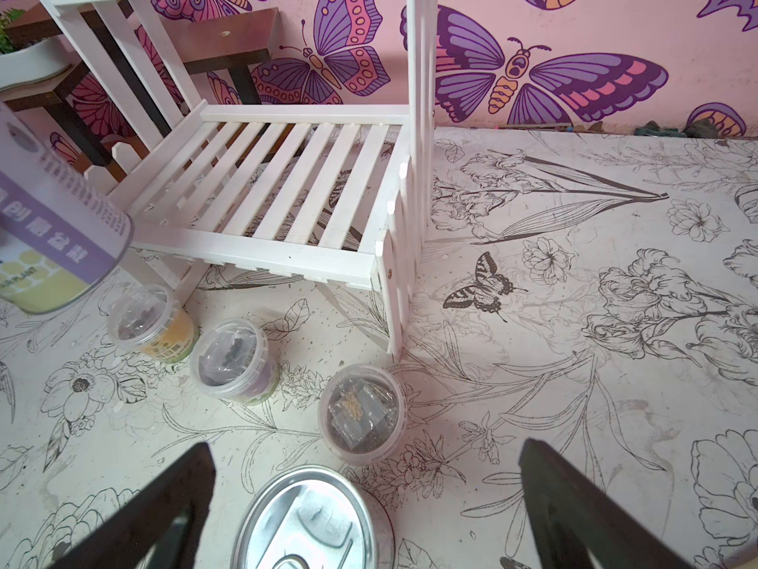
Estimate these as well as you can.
[request] Am I closer to the white can @ <35, 196> or to the dark cup @ <234, 359>?
Options: the dark cup | the white can
[reply] the white can
[request] In which lateral direction, left or right, does the yellow cup @ <150, 322> sit relative to the gripper?
Options: right | left
[reply] left
[request] What is the projected distance from the fingertips to the yellow cup @ <150, 322> along the approach direction?
Options: 11.7 cm | 21.5 cm
[reply] 21.5 cm
